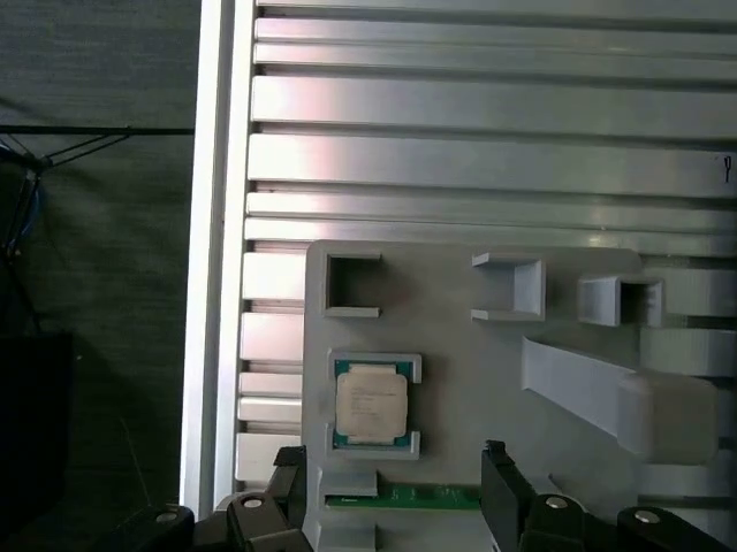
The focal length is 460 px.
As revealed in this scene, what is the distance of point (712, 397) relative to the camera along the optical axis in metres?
0.15

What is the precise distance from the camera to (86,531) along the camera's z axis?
3.739ft

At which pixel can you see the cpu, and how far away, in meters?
(373, 404), 0.277 meters

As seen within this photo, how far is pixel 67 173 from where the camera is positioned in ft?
3.85

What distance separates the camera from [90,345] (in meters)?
1.15

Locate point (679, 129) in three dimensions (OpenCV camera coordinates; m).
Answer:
(0.210, -0.102, 0.303)

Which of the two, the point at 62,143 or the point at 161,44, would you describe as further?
the point at 161,44

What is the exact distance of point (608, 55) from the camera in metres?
0.30

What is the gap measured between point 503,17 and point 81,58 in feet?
4.22

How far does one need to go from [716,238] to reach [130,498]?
131.2cm

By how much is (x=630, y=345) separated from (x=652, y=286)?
5.3cm

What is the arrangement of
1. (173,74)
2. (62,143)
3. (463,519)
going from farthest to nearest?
(173,74) → (62,143) → (463,519)

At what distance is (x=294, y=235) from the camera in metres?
0.30

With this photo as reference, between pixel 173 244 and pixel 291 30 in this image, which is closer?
pixel 291 30

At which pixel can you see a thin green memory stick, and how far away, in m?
(430,496), 0.278 m

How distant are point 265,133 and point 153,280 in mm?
979

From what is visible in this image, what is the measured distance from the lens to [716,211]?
302 millimetres

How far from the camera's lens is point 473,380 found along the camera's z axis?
29.2 centimetres

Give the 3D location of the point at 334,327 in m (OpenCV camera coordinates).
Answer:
(-0.020, 0.030, 0.293)
